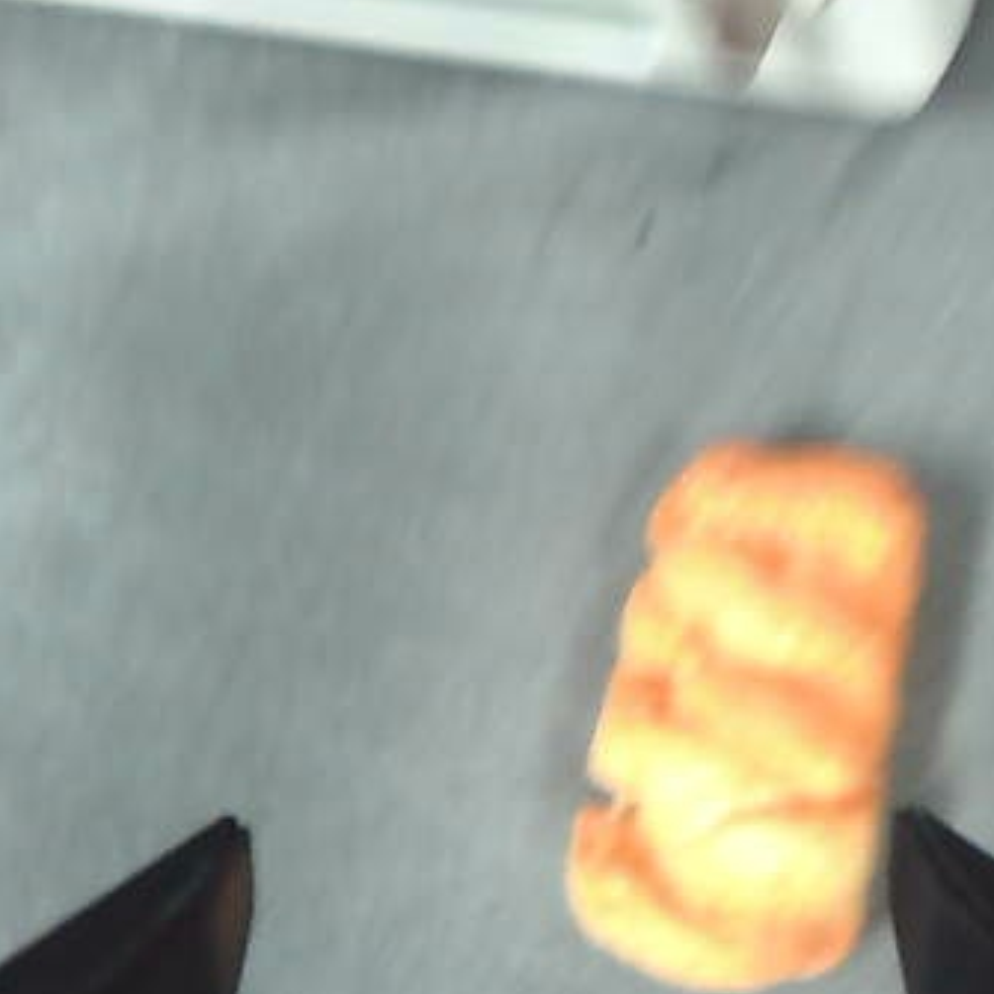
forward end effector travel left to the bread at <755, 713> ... 0.11m
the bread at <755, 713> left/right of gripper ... right
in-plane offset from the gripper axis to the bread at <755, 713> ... 0.03m to the right; 0.05m down
